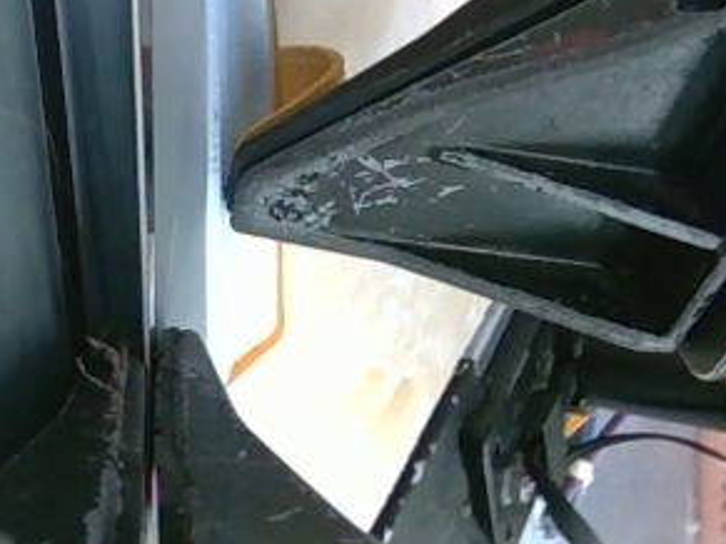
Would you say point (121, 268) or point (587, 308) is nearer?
point (121, 268)

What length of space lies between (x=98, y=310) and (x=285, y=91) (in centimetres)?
7.8

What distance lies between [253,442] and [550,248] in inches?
4.27

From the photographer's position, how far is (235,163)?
0.185 m

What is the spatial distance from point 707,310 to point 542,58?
0.056 meters

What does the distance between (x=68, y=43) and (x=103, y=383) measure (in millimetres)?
47

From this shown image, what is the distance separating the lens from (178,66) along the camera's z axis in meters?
0.161

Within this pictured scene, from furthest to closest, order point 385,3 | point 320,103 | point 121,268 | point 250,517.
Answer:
1. point 385,3
2. point 320,103
3. point 121,268
4. point 250,517

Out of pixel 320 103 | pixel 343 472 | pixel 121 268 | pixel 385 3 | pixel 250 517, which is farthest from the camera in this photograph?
pixel 343 472

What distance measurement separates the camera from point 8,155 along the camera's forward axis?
4.97 inches

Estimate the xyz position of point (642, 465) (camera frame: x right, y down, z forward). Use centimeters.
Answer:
(15.2, 10.8, 65.2)

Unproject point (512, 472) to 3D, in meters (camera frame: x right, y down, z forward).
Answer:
(0.049, 0.068, 0.389)

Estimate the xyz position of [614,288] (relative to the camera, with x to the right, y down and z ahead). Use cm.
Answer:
(4.3, 0.3, 20.2)

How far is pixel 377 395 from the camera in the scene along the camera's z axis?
11.78 inches

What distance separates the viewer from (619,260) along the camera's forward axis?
7.98 inches

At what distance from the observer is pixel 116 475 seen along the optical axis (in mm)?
92

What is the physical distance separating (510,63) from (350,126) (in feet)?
0.086

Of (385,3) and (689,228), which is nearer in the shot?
(689,228)

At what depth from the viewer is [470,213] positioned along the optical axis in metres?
0.192

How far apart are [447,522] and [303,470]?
113 millimetres

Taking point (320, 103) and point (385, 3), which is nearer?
point (320, 103)

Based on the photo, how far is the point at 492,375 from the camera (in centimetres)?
37.5

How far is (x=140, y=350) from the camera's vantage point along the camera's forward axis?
0.483ft
